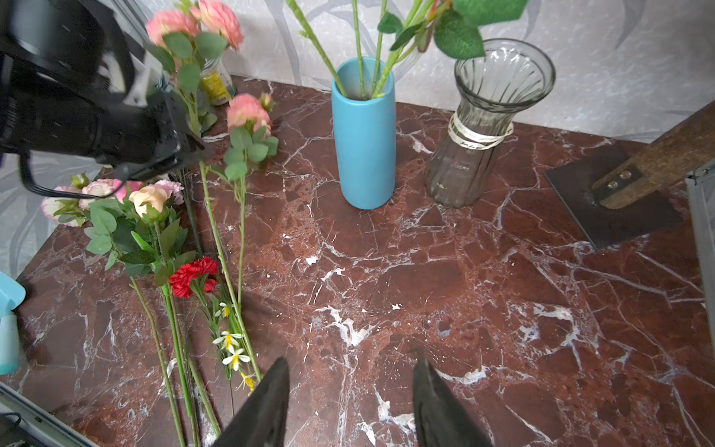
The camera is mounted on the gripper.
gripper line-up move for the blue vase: right 14 mm, then up 60 mm
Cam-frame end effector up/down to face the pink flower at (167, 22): up
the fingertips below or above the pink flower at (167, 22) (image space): below
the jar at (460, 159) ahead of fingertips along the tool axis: 288 mm
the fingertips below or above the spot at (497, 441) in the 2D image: above
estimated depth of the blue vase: 283 mm
